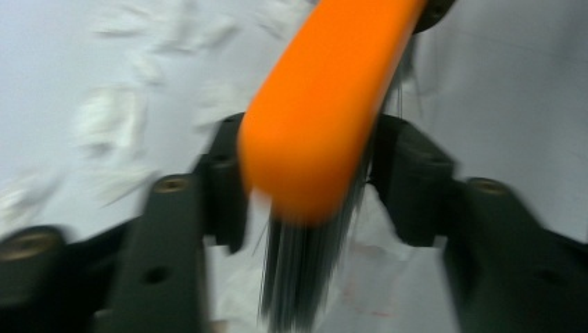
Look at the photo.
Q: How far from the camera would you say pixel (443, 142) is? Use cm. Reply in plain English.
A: Pixel (443, 142) appears at a camera distance of 18.2cm.
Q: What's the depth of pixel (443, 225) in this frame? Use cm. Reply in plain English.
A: The depth of pixel (443, 225) is 8.1cm.
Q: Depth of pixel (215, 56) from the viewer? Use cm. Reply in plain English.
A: The z-distance from the camera to pixel (215, 56) is 22.1cm.
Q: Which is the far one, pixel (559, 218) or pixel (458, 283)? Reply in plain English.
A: Comparing pixel (559, 218) with pixel (458, 283), the object at greater depth is pixel (559, 218).
